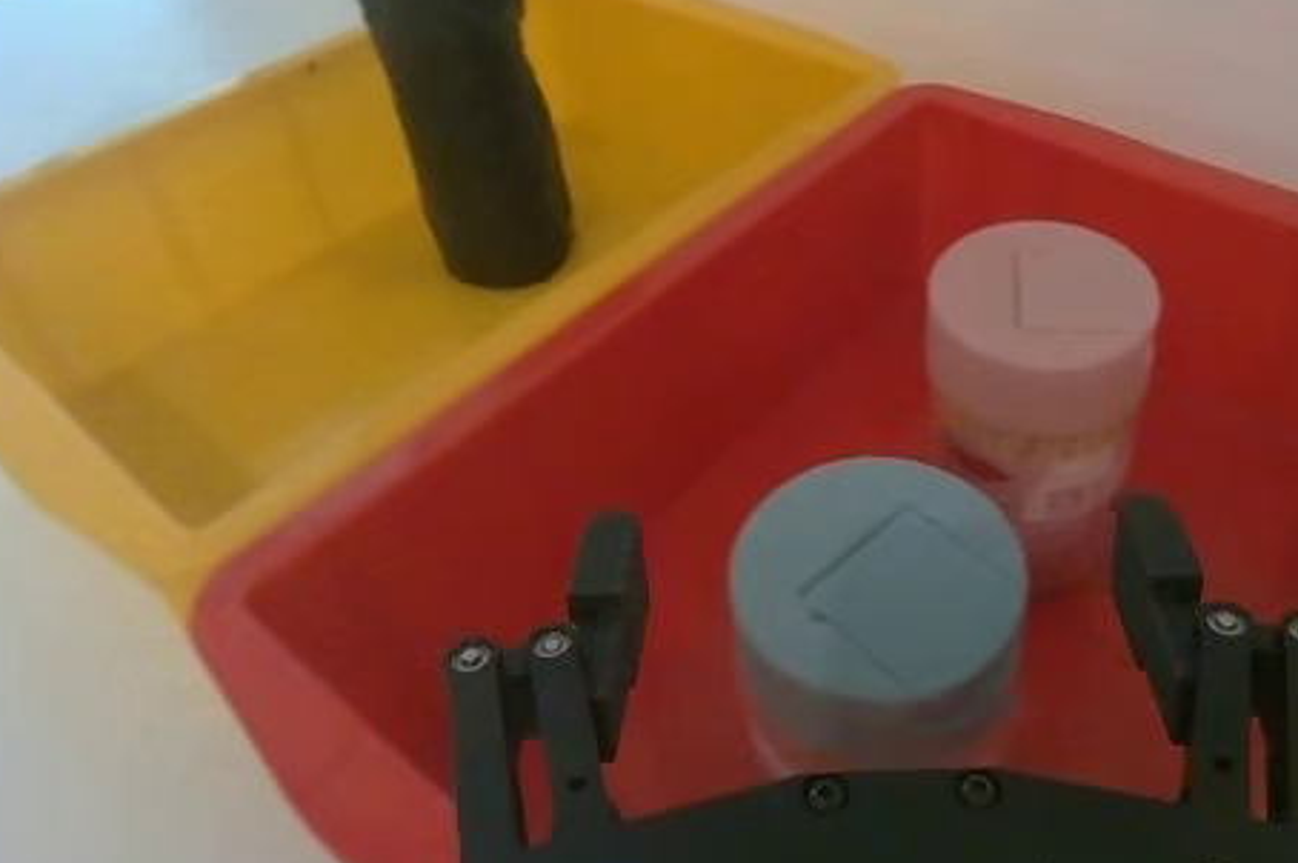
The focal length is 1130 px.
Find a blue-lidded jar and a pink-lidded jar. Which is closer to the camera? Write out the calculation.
Blue-lidded jar: at (876, 604), depth ≈ 16.9 cm
Pink-lidded jar: at (1044, 352), depth ≈ 21.3 cm
Comparison: 16.9 < 21.3
Closer to the camera: blue-lidded jar
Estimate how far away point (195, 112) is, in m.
0.35
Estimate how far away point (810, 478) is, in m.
0.19
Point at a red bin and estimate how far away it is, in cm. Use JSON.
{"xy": [1285, 284], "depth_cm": 27.0}
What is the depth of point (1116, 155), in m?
0.29
